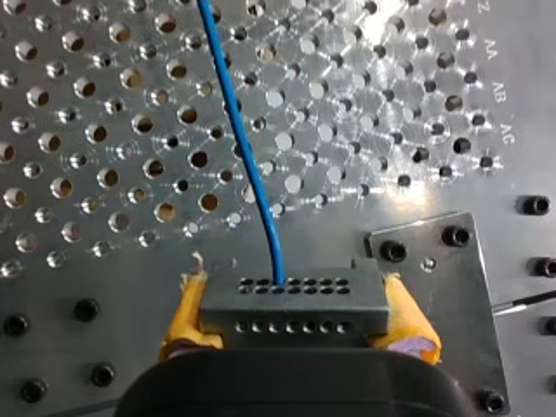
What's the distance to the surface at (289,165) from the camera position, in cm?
23.9
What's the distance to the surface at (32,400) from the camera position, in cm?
23.1
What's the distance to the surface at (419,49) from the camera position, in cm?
24.2
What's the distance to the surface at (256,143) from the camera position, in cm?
23.7
